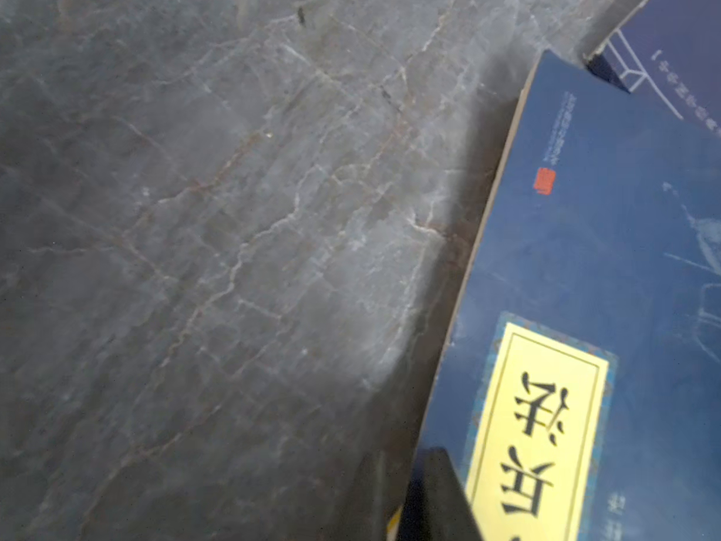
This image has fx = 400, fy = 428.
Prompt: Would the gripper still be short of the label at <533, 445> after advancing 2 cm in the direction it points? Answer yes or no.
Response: No.

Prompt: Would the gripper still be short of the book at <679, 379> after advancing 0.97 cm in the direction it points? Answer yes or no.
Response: Yes.

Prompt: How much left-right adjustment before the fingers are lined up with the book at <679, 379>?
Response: Right by 7.9 cm.

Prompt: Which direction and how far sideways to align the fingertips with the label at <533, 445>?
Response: Right by 3.5 cm.

